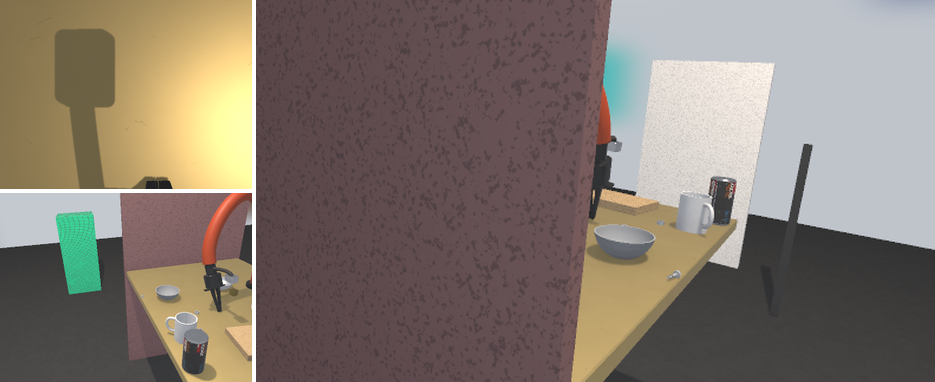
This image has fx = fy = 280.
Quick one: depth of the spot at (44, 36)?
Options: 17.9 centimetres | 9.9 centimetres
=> 17.9 centimetres
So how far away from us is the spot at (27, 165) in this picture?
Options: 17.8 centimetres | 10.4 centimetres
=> 17.8 centimetres
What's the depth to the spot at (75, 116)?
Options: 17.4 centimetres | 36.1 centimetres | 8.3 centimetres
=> 17.4 centimetres
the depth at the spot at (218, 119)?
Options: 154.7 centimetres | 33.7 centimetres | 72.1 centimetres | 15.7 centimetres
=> 15.7 centimetres
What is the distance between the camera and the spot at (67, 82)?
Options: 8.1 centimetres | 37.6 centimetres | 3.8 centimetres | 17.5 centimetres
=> 17.5 centimetres
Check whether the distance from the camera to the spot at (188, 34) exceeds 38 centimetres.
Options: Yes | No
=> No
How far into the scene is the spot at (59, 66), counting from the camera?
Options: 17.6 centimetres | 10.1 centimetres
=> 17.6 centimetres
